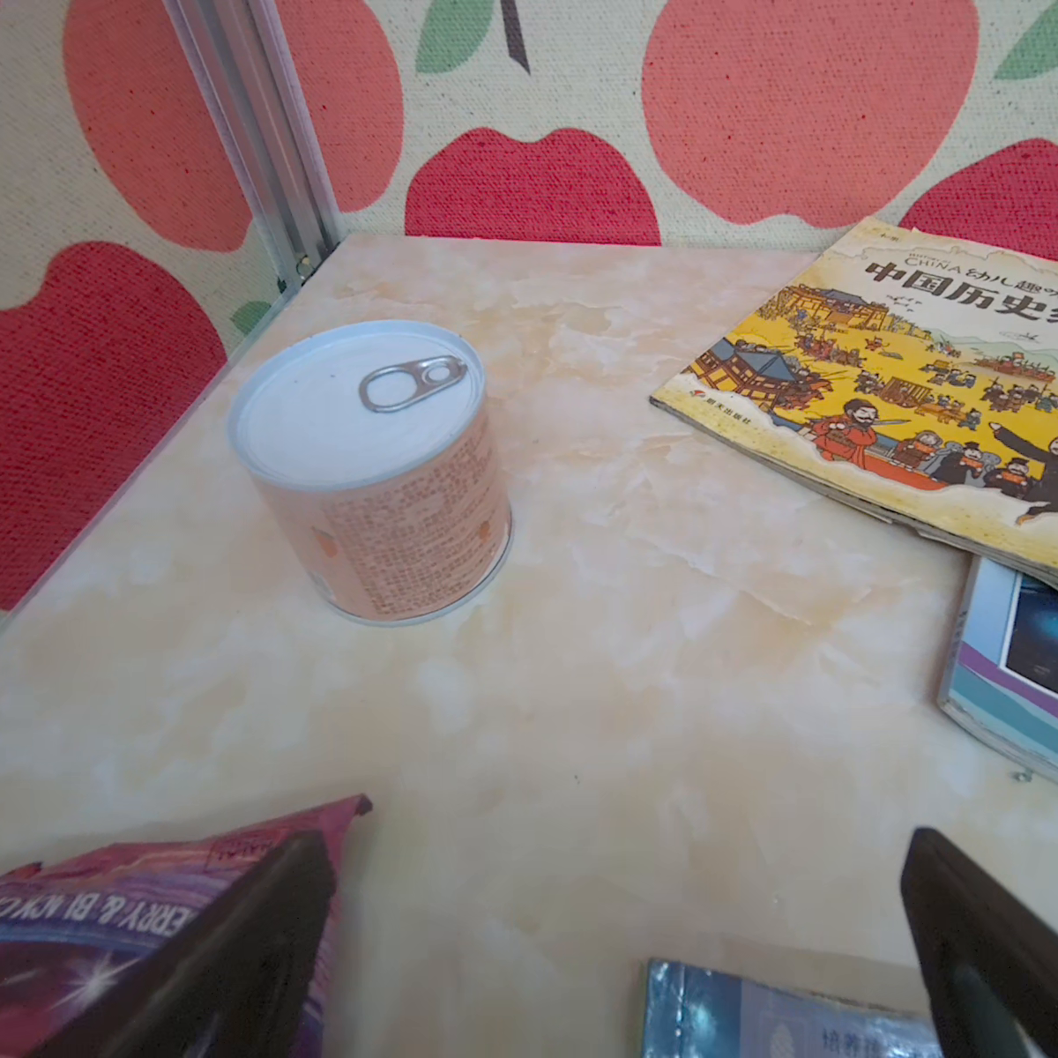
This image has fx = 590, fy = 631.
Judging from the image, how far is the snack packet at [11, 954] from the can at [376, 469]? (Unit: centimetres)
Approximately 11.6 cm.
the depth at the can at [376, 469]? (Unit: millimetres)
Maybe 158 mm.
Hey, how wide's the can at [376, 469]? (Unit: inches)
About 2.5 in across.
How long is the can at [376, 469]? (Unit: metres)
Estimated 0.094 m.
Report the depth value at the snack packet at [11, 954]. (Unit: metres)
0.116 m, roughly.
